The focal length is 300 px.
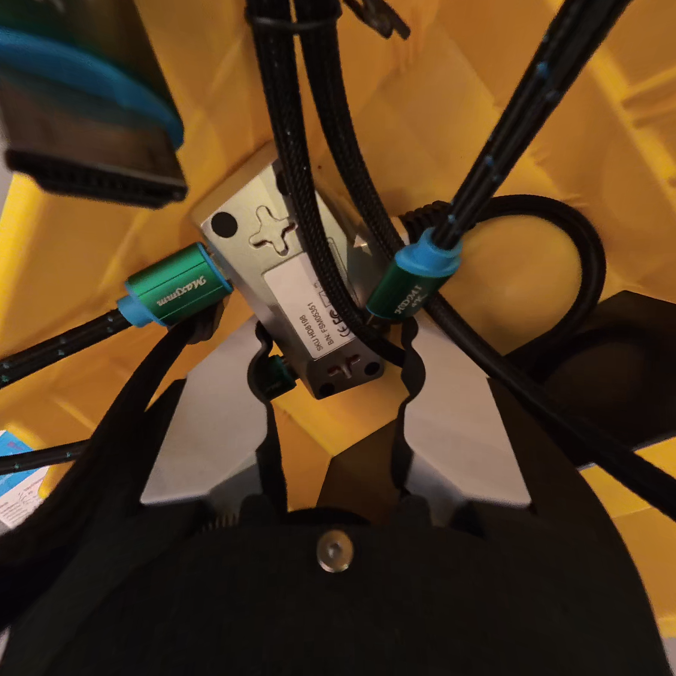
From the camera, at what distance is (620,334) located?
0.12 meters

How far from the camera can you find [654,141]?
0.07 metres

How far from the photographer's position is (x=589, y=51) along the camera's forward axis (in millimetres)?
41

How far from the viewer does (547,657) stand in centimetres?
3.9

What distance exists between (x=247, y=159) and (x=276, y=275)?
1.42 inches

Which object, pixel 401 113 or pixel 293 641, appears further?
pixel 401 113

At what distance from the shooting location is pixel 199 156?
0.08 metres

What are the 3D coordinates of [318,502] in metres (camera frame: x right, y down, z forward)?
(-0.012, 0.101, 0.184)

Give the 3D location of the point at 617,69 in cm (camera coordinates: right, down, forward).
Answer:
(6.2, -5.9, 6.8)

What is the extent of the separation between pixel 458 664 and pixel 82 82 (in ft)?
0.27

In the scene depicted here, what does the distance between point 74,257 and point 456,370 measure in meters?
0.11

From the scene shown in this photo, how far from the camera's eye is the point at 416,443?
0.07 m

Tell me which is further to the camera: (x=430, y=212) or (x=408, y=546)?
(x=430, y=212)

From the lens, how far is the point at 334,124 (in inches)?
2.87

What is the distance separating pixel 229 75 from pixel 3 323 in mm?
86

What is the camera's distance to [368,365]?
0.442ft

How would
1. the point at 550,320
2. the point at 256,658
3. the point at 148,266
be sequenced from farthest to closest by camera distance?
the point at 550,320 → the point at 148,266 → the point at 256,658

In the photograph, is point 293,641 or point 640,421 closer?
point 293,641

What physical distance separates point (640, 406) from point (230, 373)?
12.4 centimetres

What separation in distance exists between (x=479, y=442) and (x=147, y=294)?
0.10 meters

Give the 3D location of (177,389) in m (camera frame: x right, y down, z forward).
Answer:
(-0.046, 0.015, 0.086)

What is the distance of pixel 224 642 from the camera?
0.04 meters

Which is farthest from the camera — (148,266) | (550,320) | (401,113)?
(550,320)
